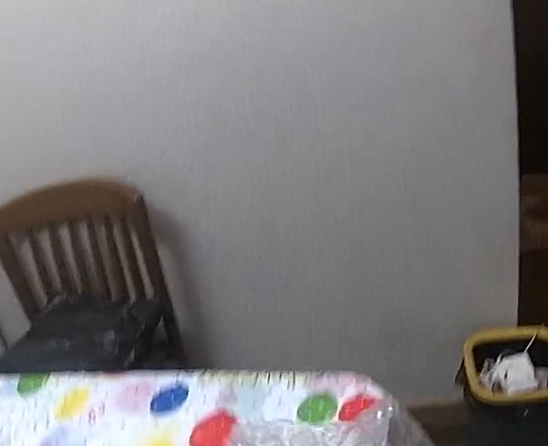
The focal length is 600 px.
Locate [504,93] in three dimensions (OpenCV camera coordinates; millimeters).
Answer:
(427, -264, 1070)

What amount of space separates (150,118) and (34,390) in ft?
2.308

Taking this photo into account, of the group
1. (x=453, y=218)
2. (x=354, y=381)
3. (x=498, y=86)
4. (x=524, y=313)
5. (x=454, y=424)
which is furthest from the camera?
(x=524, y=313)

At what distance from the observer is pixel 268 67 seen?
1.116 metres

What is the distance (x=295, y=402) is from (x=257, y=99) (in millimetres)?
762

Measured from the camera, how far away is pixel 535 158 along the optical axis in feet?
8.743

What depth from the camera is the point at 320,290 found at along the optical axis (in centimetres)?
129.1

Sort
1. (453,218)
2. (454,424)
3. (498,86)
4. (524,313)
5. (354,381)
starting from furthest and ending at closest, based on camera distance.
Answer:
(524,313) > (454,424) > (453,218) > (498,86) > (354,381)

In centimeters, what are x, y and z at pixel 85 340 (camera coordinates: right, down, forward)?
(-38.2, 22.0, 113.9)

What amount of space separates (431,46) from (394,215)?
35.5 cm

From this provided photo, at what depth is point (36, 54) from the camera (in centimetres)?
115.2

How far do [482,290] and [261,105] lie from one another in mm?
613

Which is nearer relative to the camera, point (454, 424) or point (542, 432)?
point (542, 432)

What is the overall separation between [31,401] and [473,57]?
929 mm

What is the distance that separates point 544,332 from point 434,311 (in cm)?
25.5

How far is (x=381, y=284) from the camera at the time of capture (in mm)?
1265

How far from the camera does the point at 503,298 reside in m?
1.240

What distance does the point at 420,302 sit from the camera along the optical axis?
127.0 cm

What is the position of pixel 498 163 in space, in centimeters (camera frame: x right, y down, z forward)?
(43.7, -13.0, 112.9)

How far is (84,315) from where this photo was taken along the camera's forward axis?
4.038 feet

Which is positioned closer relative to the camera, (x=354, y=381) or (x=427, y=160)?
(x=354, y=381)

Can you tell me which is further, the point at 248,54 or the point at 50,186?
the point at 50,186

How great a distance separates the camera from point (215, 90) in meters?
1.146
